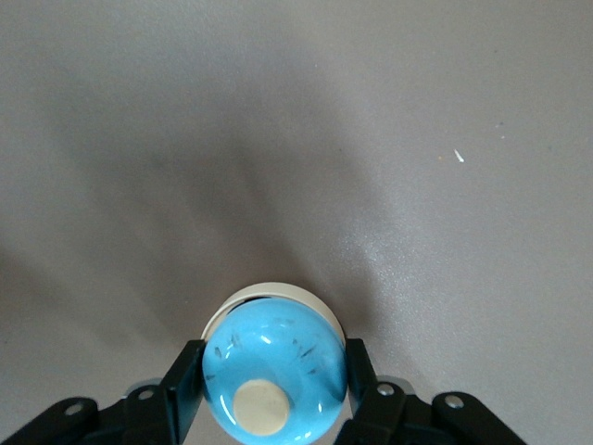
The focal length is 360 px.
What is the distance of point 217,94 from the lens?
15.1 centimetres

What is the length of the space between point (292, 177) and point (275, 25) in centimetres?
6.3

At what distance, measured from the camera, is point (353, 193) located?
0.512ft

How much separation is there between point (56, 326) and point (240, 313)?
0.300 feet

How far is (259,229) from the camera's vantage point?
157 millimetres

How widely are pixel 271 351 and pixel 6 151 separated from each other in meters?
0.14

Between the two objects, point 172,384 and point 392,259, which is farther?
point 392,259

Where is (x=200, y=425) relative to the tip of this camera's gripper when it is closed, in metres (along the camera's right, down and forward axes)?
(-0.035, 0.035, 0.003)

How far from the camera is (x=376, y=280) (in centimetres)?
16.0

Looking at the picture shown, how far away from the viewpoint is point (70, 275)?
0.521 feet

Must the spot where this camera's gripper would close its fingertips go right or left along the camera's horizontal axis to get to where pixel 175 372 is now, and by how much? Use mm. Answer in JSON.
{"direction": "left", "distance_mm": 34}

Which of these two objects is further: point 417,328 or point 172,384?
point 417,328

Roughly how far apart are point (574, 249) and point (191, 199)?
0.564ft

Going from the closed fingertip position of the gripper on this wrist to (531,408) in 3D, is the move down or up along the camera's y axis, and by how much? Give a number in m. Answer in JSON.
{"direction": "down", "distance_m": 0.027}

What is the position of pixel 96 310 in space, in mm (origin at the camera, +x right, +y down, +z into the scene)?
(-91, 39, 161)

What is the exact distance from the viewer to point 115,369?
16.4 centimetres

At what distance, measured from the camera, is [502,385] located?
0.545 feet

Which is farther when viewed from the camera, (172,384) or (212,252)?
(212,252)

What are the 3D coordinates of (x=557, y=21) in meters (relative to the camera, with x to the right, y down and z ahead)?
(0.108, -0.085, 0.149)

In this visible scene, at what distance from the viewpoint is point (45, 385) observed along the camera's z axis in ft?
0.54

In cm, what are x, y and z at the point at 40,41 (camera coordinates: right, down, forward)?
(-10.8, -7.6, 14.8)

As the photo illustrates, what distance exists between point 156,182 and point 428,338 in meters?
0.14

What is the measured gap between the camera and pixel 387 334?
16.3 centimetres

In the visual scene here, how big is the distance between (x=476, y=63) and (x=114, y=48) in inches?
6.01

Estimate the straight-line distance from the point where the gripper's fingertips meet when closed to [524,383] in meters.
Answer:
0.12
